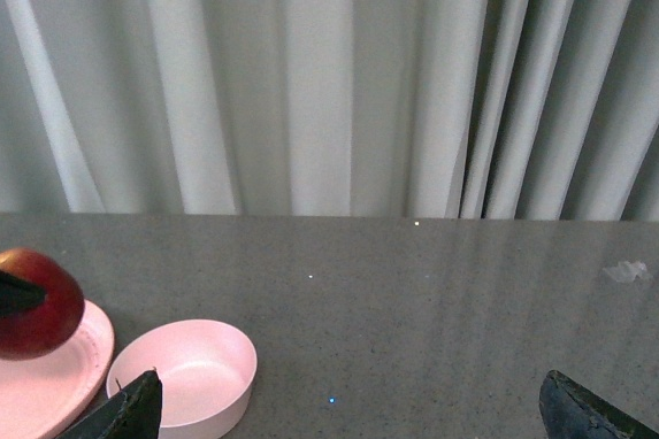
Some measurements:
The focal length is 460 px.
How far ahead of the fingertips, along the approach axis, is the plate at (7, 407)? Tell me briefly. -> About 21.0 cm.
Vertically, in the gripper's view, how far is the plate at (7, 407) from the jaws' center line? Tell me briefly. -> 22.4 cm down.
Tell me how far into the scene the apple sits, measured from the camera. Tell me briefly. -> 29.3 cm or so.
Left or right: where is the plate at (7, 407) relative to the jaws? Tell me briefly. -> My answer: left.
The apple: left or right of the hand? Tell me briefly. -> Easy: left.
how much further does the gripper need to advance to be level with the bowl at (204, 359)
Tell me briefly. -> 26.8 cm or so.
What lateral offset separates the bowl at (204, 359) from the gripper's fingertips? Tell me briefly. -> 11.4 cm to the left.
